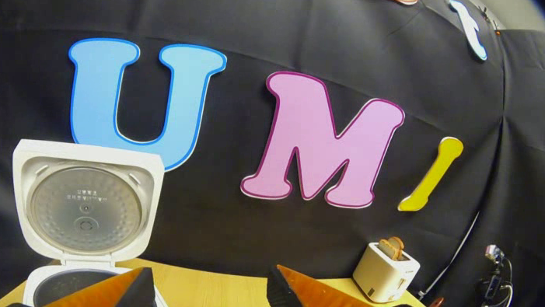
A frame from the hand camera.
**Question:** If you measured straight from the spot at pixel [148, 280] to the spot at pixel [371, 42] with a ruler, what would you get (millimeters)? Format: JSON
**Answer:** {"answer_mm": 629}

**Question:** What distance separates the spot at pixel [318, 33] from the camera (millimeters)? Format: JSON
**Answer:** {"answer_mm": 479}

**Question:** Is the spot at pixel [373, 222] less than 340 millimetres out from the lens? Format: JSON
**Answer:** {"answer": false}

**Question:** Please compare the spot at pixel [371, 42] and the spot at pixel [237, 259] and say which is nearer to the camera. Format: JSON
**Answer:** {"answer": "spot at pixel [371, 42]"}

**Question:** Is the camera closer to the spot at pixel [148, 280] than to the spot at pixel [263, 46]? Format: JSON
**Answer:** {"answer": true}

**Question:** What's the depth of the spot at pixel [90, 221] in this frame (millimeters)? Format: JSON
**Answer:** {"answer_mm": 317}

